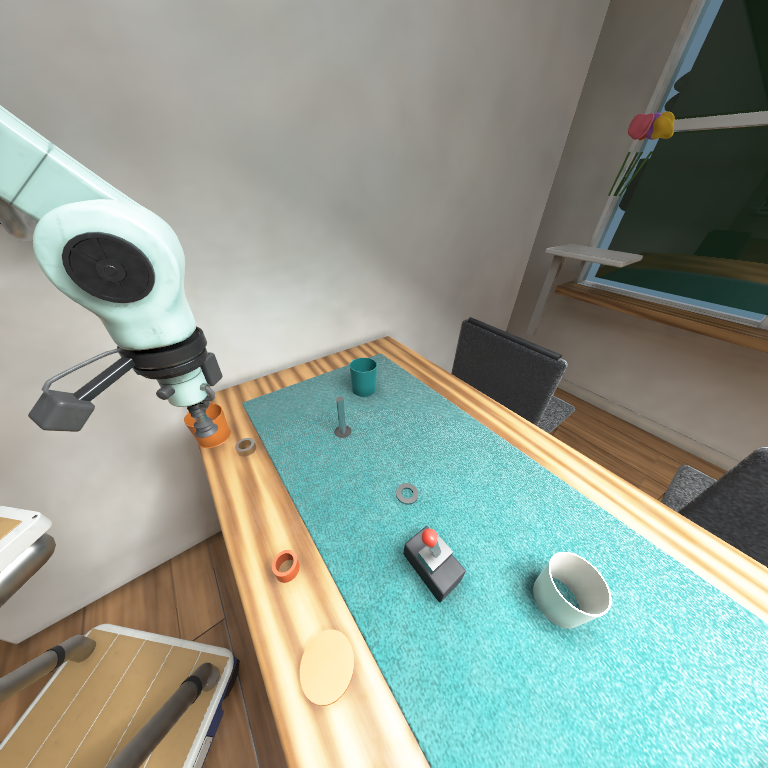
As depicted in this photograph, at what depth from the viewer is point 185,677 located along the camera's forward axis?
81.7cm

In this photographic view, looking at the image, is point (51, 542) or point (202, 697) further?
point (202, 697)

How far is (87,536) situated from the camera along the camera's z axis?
92.6cm

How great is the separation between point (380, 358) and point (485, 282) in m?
0.901

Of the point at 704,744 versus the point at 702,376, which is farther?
the point at 702,376

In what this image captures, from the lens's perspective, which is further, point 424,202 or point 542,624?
point 424,202

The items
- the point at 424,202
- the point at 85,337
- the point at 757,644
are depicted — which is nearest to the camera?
the point at 757,644

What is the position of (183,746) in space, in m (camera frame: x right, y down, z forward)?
(-0.525, 0.949, 0.719)

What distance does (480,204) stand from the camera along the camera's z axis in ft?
4.160

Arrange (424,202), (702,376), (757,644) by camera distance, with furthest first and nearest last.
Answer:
(702,376) > (424,202) > (757,644)

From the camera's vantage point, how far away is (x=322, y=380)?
0.992 m

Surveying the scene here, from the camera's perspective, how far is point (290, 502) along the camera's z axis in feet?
2.050

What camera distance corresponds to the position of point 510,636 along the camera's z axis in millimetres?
443

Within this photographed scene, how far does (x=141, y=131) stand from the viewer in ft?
1.907

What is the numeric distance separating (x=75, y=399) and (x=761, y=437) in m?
2.643

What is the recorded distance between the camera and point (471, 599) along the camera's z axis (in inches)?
18.95

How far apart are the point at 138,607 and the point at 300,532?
3.491 feet

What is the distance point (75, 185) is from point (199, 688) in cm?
112.3

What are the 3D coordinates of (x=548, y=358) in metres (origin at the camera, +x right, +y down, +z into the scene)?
(0.534, -0.083, 0.892)

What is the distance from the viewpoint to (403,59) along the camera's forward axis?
0.804m

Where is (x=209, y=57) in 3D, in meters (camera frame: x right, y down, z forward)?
(-0.373, -0.699, 0.588)

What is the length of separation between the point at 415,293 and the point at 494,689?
1249 mm

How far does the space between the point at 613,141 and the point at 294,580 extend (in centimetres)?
250.4
